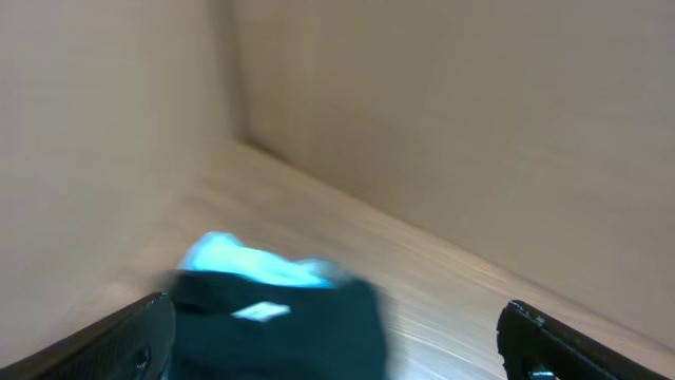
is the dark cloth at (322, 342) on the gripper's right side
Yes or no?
no
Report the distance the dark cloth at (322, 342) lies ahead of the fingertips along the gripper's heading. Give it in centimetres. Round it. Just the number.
24
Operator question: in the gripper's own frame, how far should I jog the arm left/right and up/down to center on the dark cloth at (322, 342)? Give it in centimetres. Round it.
left 2; down 30
